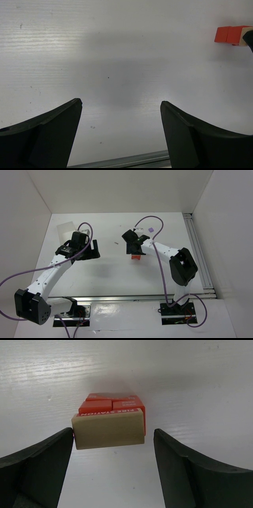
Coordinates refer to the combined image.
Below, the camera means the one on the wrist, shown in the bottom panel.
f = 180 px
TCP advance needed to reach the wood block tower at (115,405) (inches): 1.2
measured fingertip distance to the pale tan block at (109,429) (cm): 0.6
